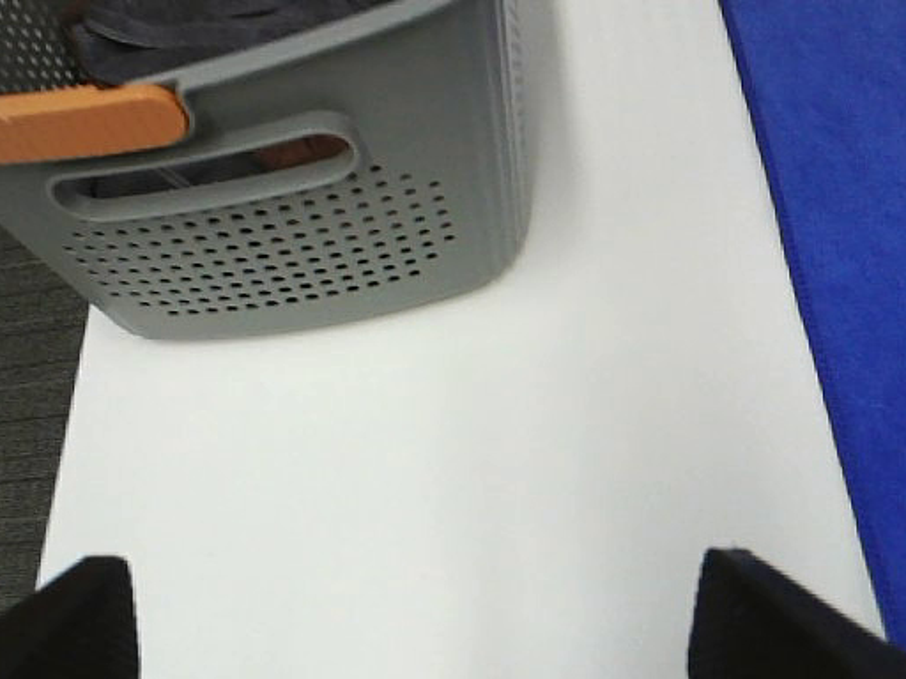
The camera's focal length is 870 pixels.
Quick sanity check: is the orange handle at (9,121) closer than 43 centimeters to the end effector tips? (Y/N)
Y
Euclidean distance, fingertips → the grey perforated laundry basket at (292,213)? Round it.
26 centimeters
